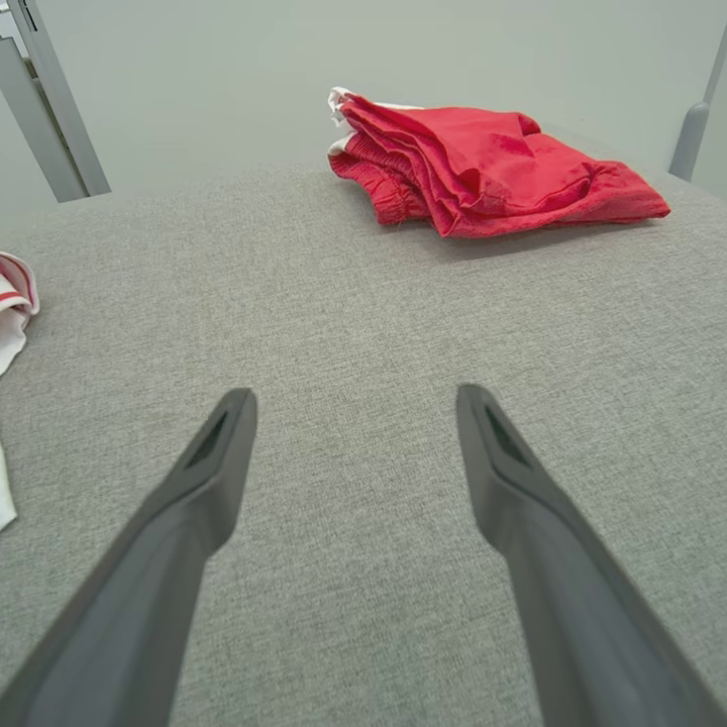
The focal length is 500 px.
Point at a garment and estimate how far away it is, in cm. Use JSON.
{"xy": [460, 168], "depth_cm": 26.0}
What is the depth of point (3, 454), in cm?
20.6
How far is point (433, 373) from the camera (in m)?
0.219
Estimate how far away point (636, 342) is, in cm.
22.5
